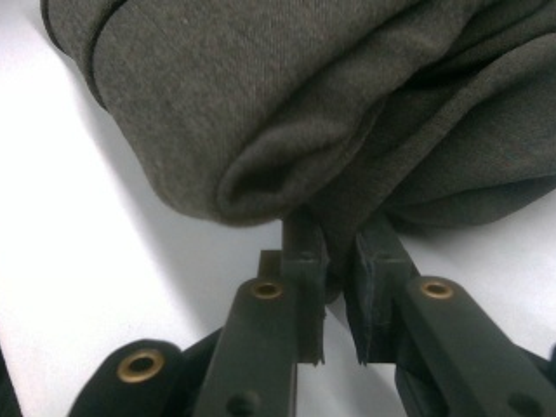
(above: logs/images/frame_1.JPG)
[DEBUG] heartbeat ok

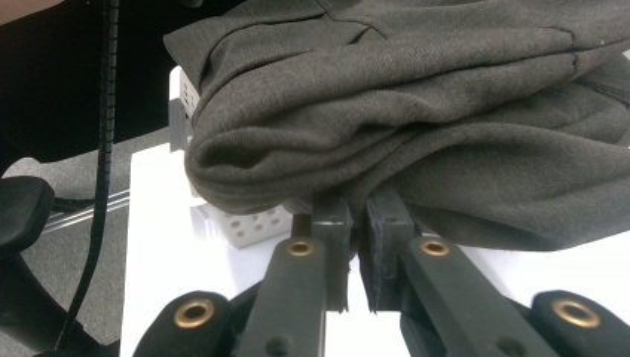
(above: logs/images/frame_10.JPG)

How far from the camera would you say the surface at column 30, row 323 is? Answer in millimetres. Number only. 376
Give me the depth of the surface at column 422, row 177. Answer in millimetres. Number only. 98
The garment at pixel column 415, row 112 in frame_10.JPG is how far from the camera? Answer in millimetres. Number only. 81
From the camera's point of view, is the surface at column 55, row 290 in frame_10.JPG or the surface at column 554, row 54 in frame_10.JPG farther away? surface at column 55, row 290 in frame_10.JPG
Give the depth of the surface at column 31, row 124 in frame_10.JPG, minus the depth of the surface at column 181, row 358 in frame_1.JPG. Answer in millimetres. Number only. 1218
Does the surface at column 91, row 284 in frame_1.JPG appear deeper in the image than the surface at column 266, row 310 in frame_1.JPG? yep
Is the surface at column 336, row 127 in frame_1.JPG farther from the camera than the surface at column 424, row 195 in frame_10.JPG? nope
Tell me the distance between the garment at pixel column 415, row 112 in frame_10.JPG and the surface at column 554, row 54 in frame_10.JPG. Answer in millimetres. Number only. 45
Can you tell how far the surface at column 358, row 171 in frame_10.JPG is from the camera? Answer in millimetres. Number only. 89
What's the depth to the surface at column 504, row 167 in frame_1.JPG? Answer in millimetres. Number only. 86
